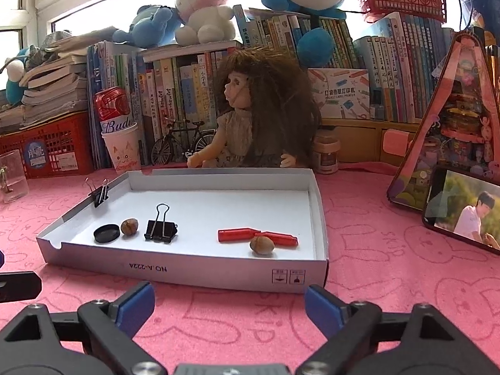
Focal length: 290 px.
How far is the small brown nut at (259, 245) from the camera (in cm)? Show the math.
Physical size ≈ 2.4 cm
Opposite edges: (250, 245), (274, 245)
Size in the image = 274 − 250 = 24 px
Depth = focal length × physical size ÷ size in the image = 290 × 2.4 ÷ 24 = 29.0 cm
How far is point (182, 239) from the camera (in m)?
0.32
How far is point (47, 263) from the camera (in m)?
0.29
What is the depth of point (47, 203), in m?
0.47
